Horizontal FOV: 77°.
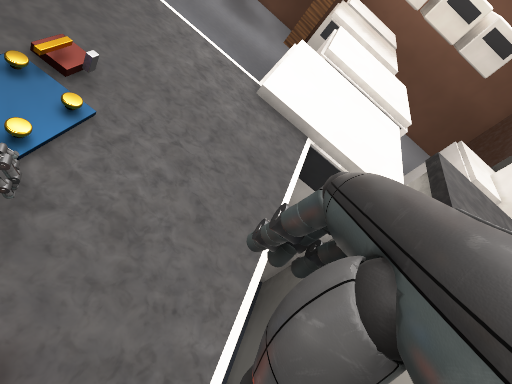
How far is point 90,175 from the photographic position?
0.68 meters

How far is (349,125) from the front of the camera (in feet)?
5.08

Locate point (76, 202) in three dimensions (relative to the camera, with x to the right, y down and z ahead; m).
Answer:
(-0.357, 0.021, 0.635)

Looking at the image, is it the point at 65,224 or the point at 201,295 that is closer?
the point at 65,224

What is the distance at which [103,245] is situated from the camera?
618 mm

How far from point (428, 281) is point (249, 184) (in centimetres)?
89.7

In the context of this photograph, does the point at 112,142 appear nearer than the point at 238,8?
Yes

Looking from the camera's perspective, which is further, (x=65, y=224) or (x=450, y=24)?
(x=450, y=24)

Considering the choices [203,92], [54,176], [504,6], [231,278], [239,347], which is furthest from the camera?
[504,6]

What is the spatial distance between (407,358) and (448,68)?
19.134 ft

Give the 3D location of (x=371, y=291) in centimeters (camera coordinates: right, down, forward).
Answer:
(2.9, 2.5, 8.1)

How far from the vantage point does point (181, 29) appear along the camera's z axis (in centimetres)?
124.7

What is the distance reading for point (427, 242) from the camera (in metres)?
0.08

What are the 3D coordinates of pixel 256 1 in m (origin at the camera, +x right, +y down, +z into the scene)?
(0.008, -2.968, 4.976)

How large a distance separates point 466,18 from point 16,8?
3.46 m

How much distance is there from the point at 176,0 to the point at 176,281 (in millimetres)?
3675

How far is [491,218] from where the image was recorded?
1171mm

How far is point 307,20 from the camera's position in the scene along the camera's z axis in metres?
4.36

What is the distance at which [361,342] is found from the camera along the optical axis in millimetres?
79

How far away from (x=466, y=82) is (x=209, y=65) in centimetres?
506.7

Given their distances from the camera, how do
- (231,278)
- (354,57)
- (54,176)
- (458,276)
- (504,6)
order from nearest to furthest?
(458,276)
(54,176)
(231,278)
(354,57)
(504,6)

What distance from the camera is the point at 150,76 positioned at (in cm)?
98.2

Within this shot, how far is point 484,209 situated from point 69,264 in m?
1.33
